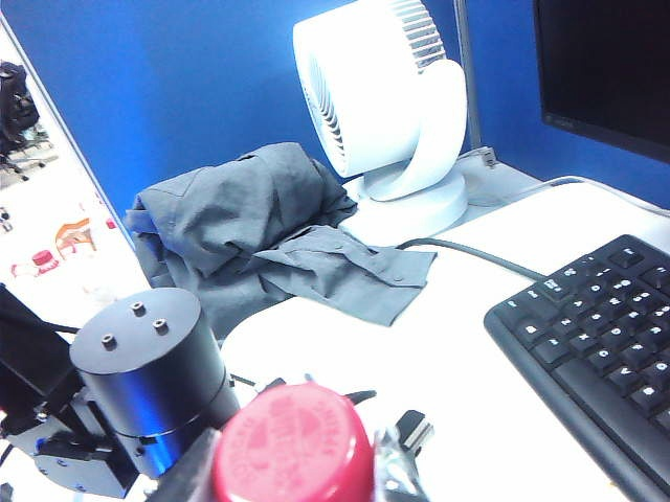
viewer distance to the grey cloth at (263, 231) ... 53 centimeters
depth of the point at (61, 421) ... 25 centimeters
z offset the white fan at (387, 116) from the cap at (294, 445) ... 43 centimeters
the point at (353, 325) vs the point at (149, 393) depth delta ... 26 centimeters
